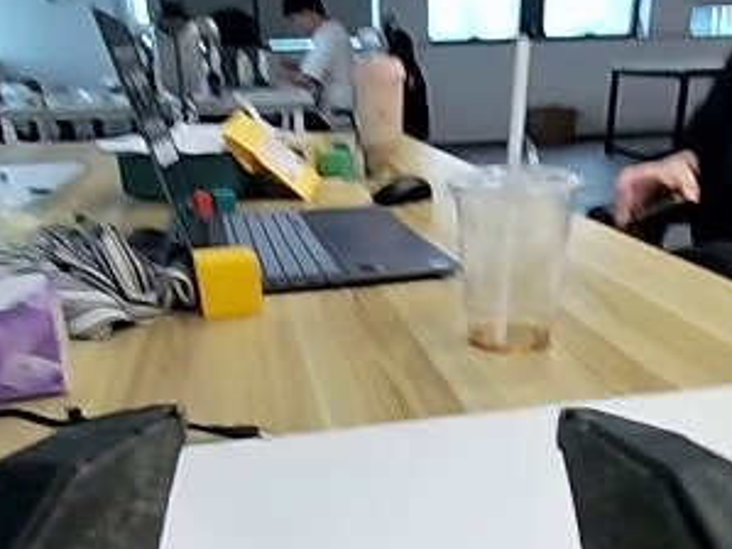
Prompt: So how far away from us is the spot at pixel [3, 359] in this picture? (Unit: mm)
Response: around 448 mm

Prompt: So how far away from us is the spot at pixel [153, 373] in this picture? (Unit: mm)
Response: around 487 mm

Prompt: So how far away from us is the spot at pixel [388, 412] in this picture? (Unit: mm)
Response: around 430 mm

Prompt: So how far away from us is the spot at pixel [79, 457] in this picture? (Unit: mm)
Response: around 71 mm

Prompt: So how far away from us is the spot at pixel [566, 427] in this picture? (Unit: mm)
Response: around 95 mm

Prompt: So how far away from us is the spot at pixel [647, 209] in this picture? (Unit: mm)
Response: around 964 mm

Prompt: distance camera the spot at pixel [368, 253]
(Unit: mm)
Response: around 731 mm

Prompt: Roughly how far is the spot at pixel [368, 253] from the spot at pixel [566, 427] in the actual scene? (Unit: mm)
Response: around 637 mm

